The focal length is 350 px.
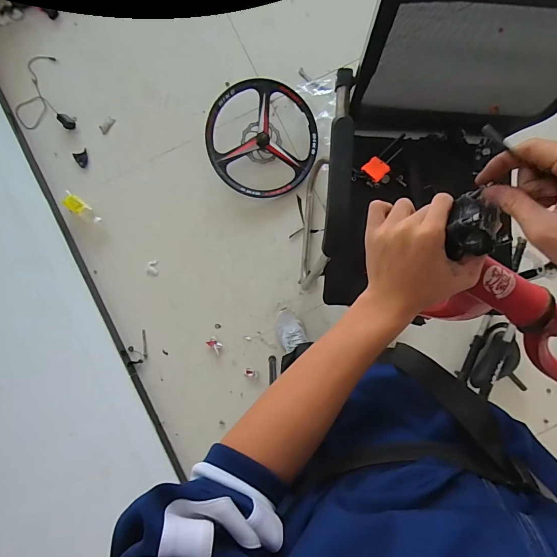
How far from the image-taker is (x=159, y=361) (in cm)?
133.5

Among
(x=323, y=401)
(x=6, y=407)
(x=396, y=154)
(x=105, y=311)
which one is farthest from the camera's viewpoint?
(x=105, y=311)

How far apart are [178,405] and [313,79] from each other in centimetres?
133.7

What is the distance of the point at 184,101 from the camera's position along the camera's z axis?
134.2 centimetres

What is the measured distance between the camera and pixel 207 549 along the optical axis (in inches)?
8.19

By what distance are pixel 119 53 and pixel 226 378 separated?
4.324ft

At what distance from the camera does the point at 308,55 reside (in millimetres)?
1346

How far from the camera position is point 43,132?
1331 millimetres

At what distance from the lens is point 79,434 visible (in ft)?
2.968

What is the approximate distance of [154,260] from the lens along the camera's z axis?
4.388 feet

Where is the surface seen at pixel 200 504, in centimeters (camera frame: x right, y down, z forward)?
(-5.0, 14.4, 22.4)

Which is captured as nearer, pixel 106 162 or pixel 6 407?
pixel 6 407

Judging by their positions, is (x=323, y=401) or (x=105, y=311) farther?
(x=105, y=311)

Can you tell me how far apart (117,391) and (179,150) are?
0.888 metres

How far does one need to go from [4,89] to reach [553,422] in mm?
2388

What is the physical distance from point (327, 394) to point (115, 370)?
1076 mm

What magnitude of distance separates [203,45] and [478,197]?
1411 mm

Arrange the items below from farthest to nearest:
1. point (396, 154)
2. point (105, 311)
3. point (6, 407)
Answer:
point (105, 311) → point (396, 154) → point (6, 407)

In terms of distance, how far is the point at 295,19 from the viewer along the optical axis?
1.369 metres

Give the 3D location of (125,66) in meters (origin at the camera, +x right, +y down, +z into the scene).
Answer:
(-0.594, -0.826, 1.368)

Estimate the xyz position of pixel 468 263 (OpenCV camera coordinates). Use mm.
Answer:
(179, -14, 332)

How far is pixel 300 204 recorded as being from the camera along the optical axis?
1334 millimetres
